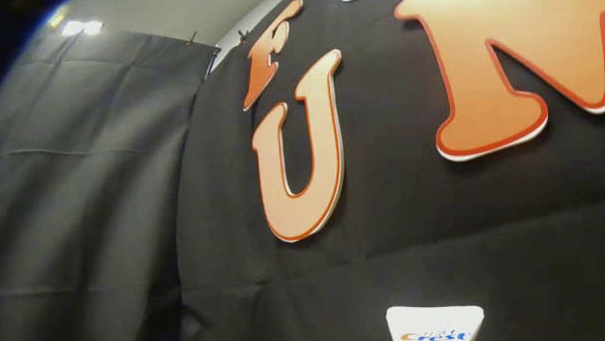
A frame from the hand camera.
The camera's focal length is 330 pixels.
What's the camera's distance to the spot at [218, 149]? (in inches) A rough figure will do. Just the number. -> 32
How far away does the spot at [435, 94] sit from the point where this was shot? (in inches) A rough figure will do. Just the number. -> 13
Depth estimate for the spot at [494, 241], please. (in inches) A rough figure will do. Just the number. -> 9
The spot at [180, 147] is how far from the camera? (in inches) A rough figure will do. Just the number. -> 36
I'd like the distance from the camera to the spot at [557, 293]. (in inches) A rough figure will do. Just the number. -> 7
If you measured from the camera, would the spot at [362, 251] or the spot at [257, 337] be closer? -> spot at [362, 251]
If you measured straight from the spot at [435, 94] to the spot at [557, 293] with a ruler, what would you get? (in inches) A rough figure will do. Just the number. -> 10
